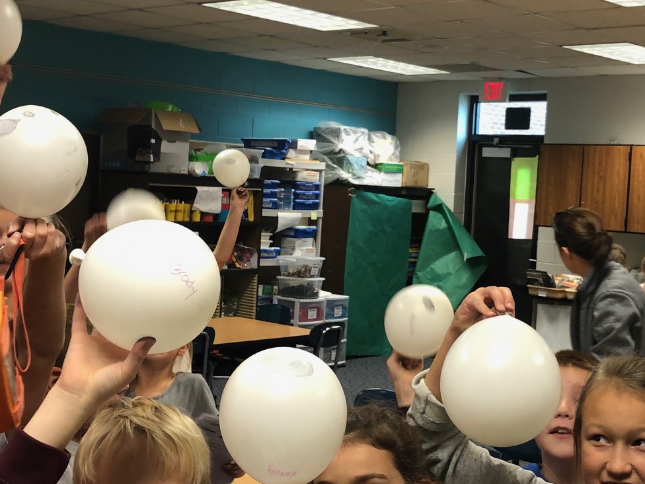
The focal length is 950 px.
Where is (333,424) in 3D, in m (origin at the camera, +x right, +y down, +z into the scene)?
(0.02, 0.27, 1.40)

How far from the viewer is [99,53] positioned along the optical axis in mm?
7251

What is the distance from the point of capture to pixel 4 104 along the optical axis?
6.79 m

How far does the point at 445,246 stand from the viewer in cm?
894

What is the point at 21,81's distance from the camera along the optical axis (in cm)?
683

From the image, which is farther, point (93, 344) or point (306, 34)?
point (306, 34)

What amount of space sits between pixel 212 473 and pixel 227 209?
5.38 meters

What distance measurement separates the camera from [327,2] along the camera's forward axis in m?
5.61

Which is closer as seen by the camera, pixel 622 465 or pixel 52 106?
pixel 622 465

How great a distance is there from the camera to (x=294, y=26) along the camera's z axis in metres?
6.55

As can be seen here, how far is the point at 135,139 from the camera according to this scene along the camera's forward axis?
275 inches

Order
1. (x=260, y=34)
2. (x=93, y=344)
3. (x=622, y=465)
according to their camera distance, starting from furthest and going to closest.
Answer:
(x=260, y=34) → (x=622, y=465) → (x=93, y=344)

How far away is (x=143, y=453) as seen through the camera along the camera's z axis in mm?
1432

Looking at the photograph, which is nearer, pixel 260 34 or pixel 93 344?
pixel 93 344

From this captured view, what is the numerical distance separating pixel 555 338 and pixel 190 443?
652 centimetres

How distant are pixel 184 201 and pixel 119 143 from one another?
0.72m

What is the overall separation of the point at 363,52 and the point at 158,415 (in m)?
6.40

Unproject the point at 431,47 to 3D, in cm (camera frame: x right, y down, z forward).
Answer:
(82, -147, 711)

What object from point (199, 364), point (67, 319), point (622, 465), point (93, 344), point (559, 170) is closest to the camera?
point (93, 344)

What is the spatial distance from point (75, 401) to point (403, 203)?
309 inches

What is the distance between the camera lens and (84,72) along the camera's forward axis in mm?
7174

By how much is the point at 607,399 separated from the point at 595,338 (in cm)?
202

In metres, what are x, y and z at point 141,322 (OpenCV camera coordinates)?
(-0.23, 0.10, 1.22)
